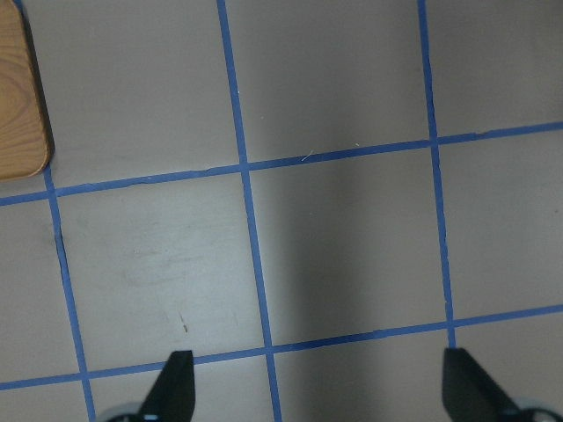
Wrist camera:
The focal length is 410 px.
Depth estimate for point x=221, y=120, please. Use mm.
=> 501 millimetres
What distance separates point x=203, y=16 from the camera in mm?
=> 489 millimetres
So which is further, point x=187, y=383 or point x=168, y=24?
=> point x=168, y=24
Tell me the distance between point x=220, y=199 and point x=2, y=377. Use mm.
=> 366 millimetres
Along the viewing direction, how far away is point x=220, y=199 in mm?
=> 510 millimetres
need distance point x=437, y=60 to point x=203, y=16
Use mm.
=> 291 millimetres
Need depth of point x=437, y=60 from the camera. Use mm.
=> 503 millimetres
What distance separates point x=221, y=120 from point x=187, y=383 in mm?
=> 404 millimetres
